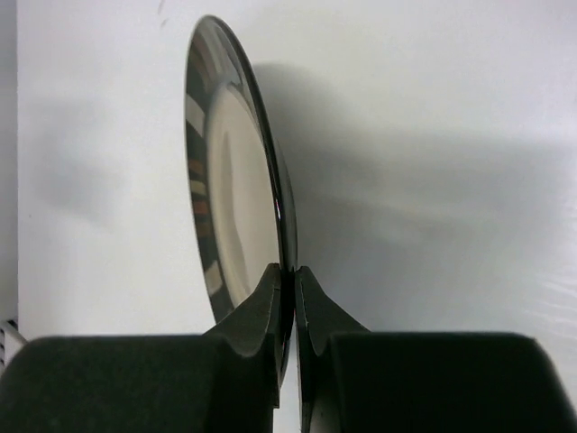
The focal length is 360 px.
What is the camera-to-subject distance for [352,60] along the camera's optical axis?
0.229 m

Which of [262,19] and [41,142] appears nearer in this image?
[262,19]

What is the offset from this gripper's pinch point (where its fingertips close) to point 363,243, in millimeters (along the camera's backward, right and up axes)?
(-79, 47, 7)

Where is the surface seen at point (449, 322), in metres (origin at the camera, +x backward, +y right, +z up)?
(-0.206, 0.090, -0.059)

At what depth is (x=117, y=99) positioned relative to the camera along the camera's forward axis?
0.386 meters

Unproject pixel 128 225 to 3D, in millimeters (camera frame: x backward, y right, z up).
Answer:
(-389, -184, -5)

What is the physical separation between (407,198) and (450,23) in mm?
100

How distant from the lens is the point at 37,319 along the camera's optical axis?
1.805 feet

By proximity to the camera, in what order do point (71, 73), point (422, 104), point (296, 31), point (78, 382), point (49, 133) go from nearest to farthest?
point (78, 382) → point (422, 104) → point (296, 31) → point (71, 73) → point (49, 133)

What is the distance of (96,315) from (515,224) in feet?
1.511

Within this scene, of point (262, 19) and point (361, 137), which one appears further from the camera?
point (262, 19)

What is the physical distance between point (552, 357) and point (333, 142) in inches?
8.40

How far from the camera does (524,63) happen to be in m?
0.178

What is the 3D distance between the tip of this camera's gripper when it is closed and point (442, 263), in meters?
0.105

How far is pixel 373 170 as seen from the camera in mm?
222

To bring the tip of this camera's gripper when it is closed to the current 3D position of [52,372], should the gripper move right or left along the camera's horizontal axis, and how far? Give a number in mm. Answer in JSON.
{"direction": "left", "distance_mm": 19}

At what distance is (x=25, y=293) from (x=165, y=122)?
0.447 m

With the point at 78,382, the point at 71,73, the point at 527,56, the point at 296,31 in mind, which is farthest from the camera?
the point at 71,73

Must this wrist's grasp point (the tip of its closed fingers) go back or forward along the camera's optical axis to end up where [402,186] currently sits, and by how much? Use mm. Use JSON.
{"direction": "forward", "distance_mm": 65}

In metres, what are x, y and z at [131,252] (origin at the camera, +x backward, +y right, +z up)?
(-0.389, -0.181, -0.034)

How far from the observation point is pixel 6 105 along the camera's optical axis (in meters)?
0.565

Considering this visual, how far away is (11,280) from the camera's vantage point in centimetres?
62.5

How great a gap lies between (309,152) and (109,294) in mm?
320

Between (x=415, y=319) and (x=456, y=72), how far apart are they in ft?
0.477

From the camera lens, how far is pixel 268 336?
78 mm

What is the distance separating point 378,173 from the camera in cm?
22.1

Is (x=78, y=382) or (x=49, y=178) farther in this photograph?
(x=49, y=178)
